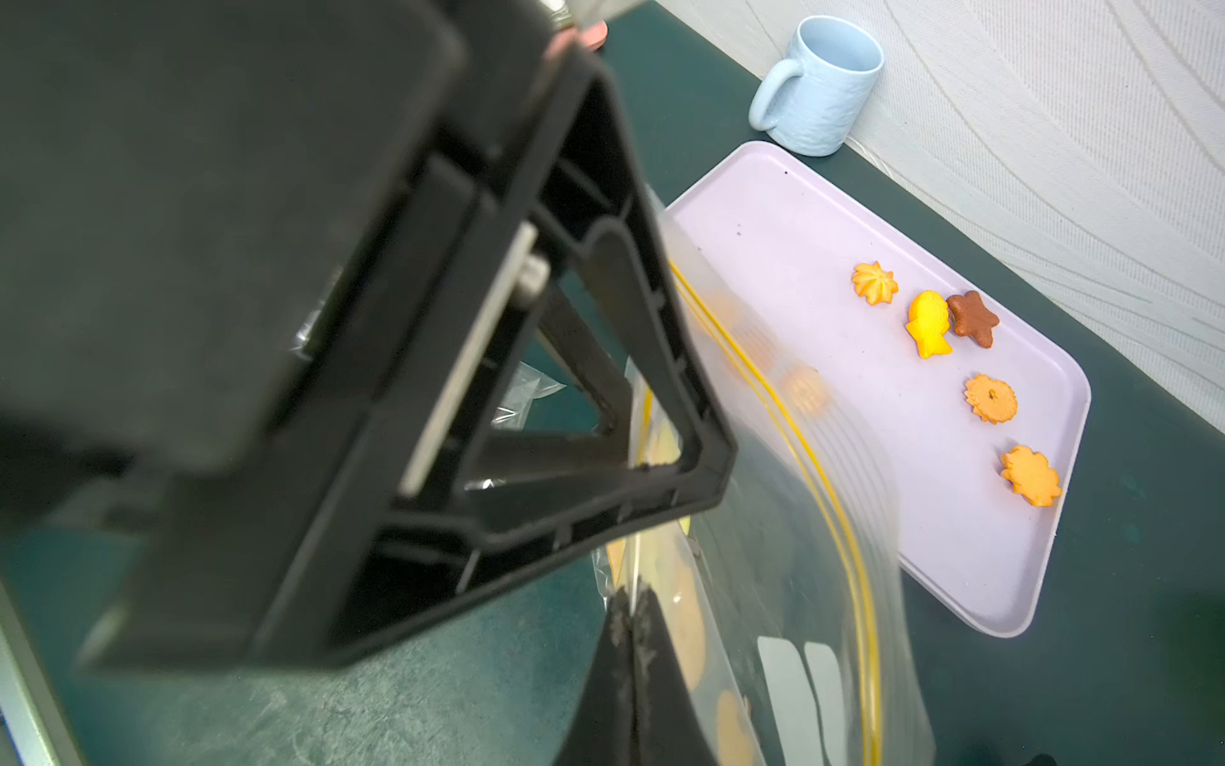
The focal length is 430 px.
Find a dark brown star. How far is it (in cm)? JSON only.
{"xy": [972, 318], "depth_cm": 39.1}
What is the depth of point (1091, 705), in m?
0.282
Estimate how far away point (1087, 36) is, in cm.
35.1
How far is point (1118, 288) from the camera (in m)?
0.422
